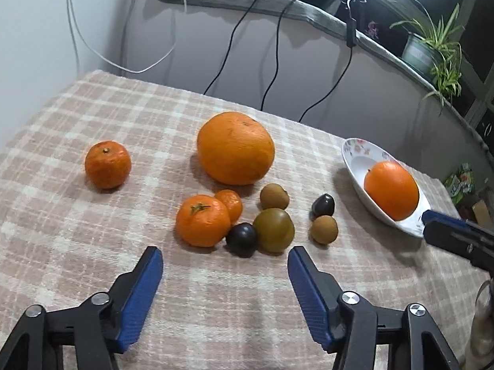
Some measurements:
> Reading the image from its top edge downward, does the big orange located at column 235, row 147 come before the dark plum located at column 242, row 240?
yes
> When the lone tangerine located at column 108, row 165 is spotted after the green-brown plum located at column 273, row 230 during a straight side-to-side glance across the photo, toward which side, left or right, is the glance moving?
left
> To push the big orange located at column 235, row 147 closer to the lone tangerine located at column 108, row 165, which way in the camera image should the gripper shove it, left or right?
left
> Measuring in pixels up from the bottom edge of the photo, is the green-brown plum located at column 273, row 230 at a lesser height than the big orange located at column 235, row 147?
yes
